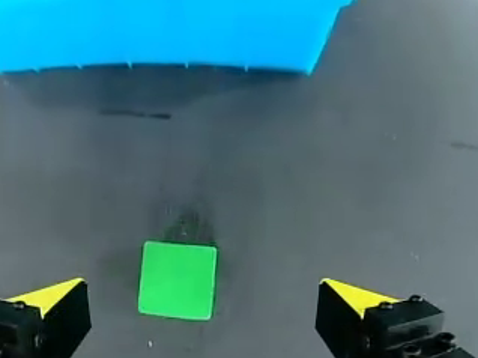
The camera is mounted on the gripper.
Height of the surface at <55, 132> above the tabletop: 0.0 inches
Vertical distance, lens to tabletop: 5.9 inches
